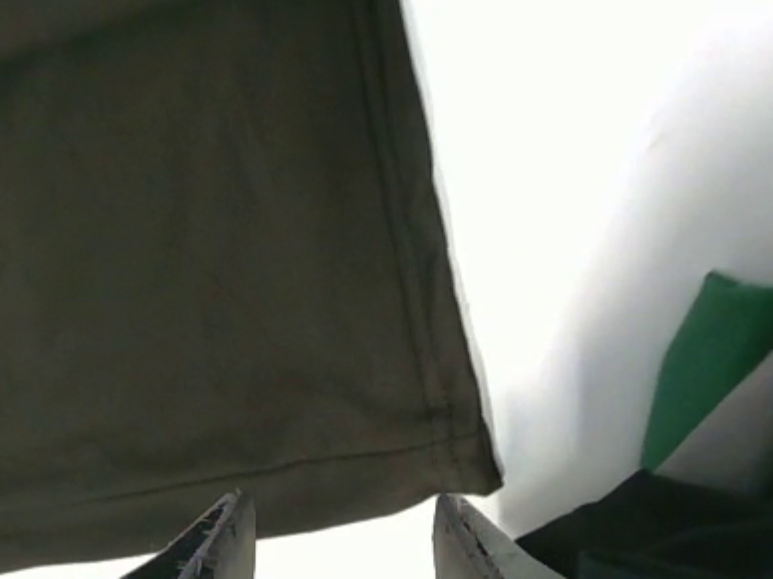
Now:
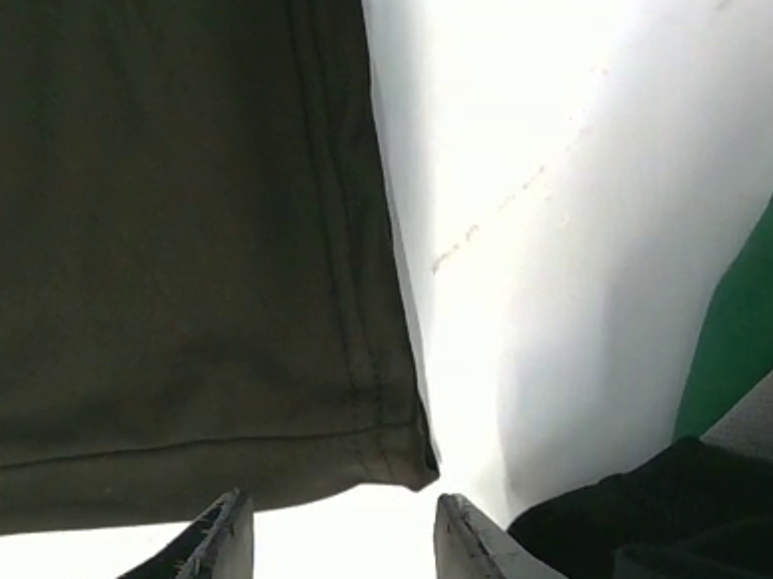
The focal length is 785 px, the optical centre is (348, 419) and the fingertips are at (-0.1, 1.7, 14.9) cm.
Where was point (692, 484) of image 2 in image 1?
[645, 506]
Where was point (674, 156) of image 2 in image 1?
[628, 252]
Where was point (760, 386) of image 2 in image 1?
[697, 429]
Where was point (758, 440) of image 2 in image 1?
[696, 471]
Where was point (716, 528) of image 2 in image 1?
[661, 539]
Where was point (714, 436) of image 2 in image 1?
[663, 469]
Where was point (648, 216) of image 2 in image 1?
[610, 299]
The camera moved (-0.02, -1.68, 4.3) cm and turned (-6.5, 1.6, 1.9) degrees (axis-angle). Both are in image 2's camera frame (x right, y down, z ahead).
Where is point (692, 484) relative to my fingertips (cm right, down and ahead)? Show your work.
Match in image 1: (645, 506)
Lens distortion: small
Corrected for the turn = (645, 506) rotated by (6.5, -1.6, -1.9) degrees = (620, 407)
Parallax in y = 407 - 484 = -77 px
Pixels from centre = 407 - 419 = -12 px
Depth = (focal length · move down - pixels from centre · move ahead) / parallax = (785 · (-1.68) - (-12) · 4.3) / (-77) = (-1318.8 - (-51.6)) / (-77) = -1267.2 / (-77) = 16.5 cm
Right of the camera = (x - centre x) · depth / focal length = (692 - 348) · 16.5 / 785 = 7.2 cm
Down from the camera = (y - centre y) · depth / focal length = (484 - 419) · 16.5 / 785 = 1.4 cm
From the fingertips = (right, down, depth) - fingertips = (7.2, 1.4, 16.5) - (-0.1, 1.7, 14.9) = (7.3, -0.3, 1.6) cm
Would the fingertips close on that exact spot? no
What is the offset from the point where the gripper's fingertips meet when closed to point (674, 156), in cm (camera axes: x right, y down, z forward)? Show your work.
Match in image 1: (628, 252)
Lens distortion: small
Corrected for the turn = (628, 252) rotated by (6.5, -1.6, -1.9) degrees = (605, 149)
Parallax in x = 605 - 674 = -69 px
Pixels from centre = 605 - 348 = 257 px
Depth = (focal length · move right - pixels from centre · move ahead) / parallax = (785 · (-0.02) - 257 · 4.3) / (-69) = (-15.7 - 1105.1) / (-69) = -1120.8 / (-69) = 16.2 cm
Right of the camera = (x - centre x) · depth / focal length = (674 - 348) · 16.2 / 785 = 6.7 cm
Down from the camera = (y - centre y) · depth / focal length = (156 - 419) · 16.2 / 785 = -5.4 cm
From the fingertips = (right, down, depth) - fingertips = (6.7, -5.4, 16.2) - (-0.1, 1.7, 14.9) = (6.8, -7.1, 1.3) cm
Would the fingertips close on that exact spot? no
